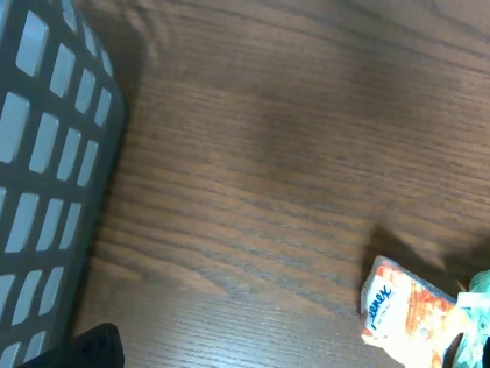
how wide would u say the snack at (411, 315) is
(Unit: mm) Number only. 57
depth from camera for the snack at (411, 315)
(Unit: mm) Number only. 216
